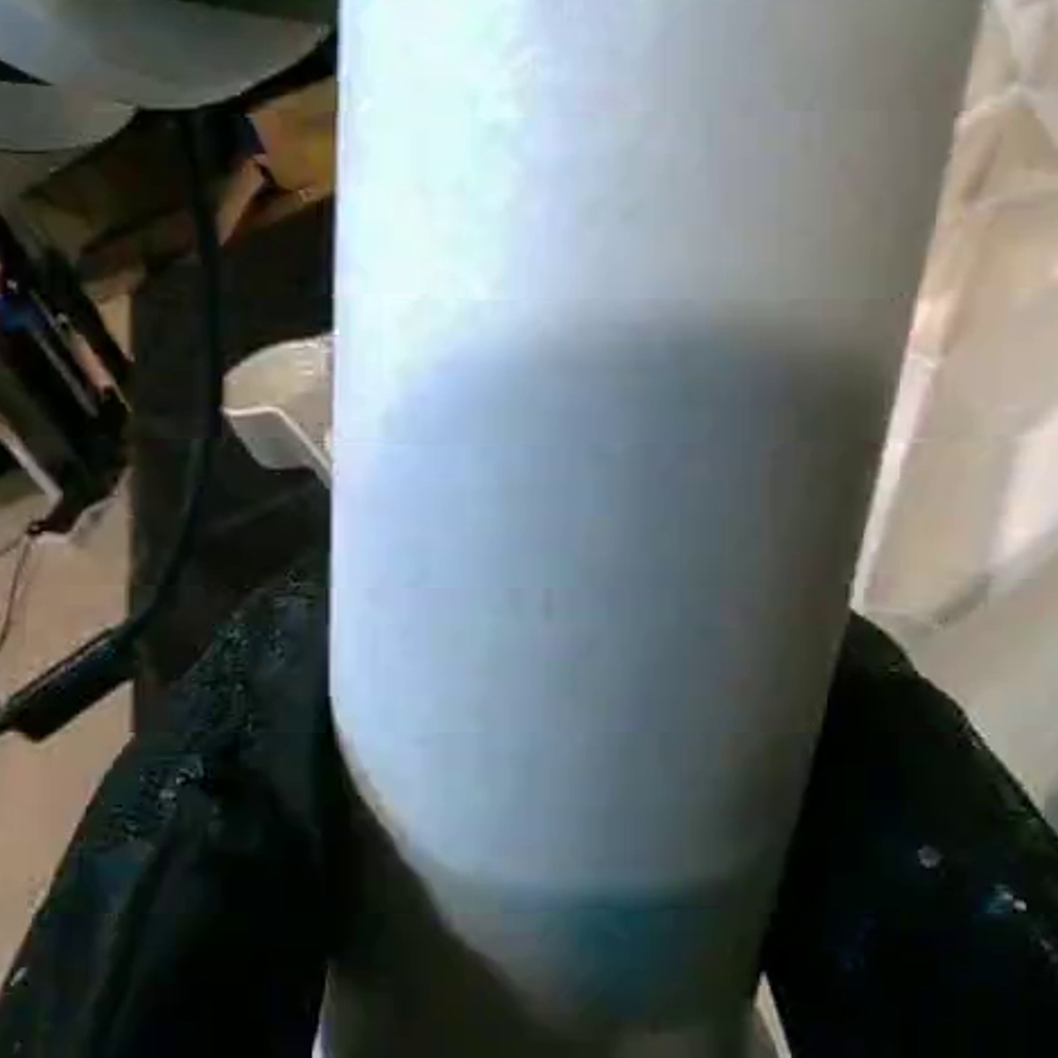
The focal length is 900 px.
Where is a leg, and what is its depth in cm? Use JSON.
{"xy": [622, 539], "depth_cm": 5.8}
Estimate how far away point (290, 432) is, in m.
0.400
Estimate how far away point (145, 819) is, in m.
0.063
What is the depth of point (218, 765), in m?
0.067
